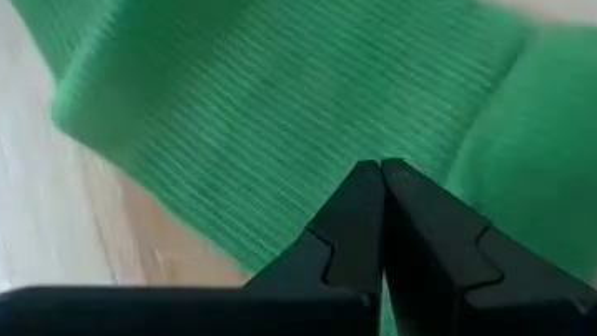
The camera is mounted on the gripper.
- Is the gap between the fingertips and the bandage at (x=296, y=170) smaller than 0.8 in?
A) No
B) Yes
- A) No
